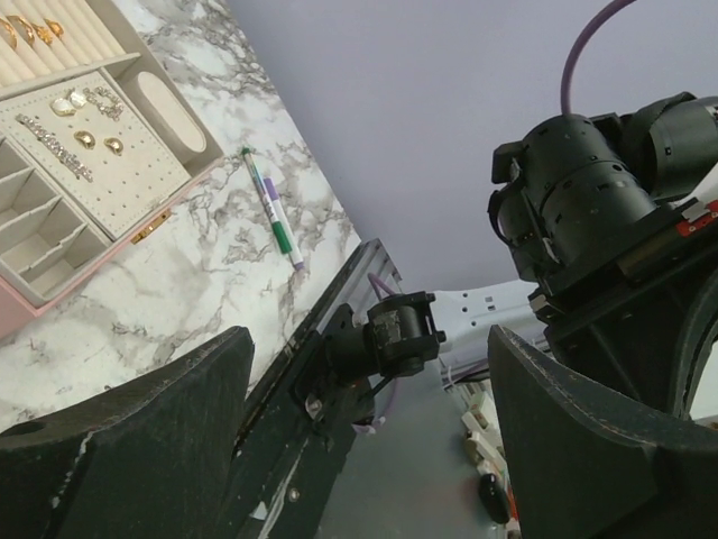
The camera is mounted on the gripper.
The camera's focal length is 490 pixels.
Along the approach direction, how far is the pink jewellery box at (64, 145) past the fingertips?
173 mm
What lateral offset separates the pink jewellery box at (64, 145) from the gripper's fingertips?
Left: 194 mm
